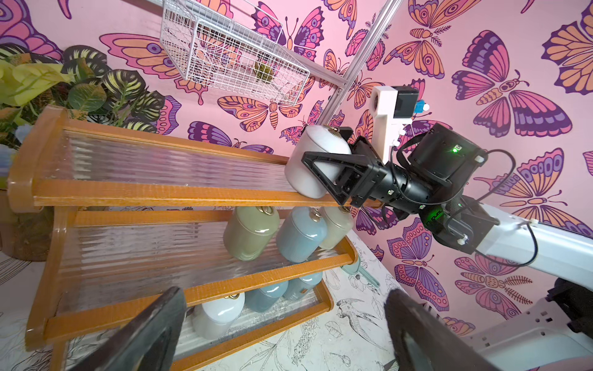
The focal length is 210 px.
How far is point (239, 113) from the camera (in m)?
0.669
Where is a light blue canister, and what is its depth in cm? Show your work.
Pixel: (303, 229)
Opposite edges: (283, 255), (318, 211)
Size in the image = √((318 - 283)² + (255 - 211)²) = 56 px
Real size ≈ 10.1 cm
Distance from the camera = focal length × real size / size in the image = 210 × 10.1 / 56 = 37.9 cm
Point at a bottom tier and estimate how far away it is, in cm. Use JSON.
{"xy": [254, 327], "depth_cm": 42.7}
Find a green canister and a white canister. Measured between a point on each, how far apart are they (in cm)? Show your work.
Green canister: pixel (254, 223), depth ≈ 30.9 cm
White canister: pixel (217, 313), depth ≈ 33.1 cm
Gap in the image plane ≈ 15.2 cm
Depth gap = 33.1 - 30.9 = 2.2 cm
Distance = √(gap in the image plane² + depth gap²) = √(15.2² + 2.2²) = 15.4 cm
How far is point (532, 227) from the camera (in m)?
0.290
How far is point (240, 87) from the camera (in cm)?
60.2
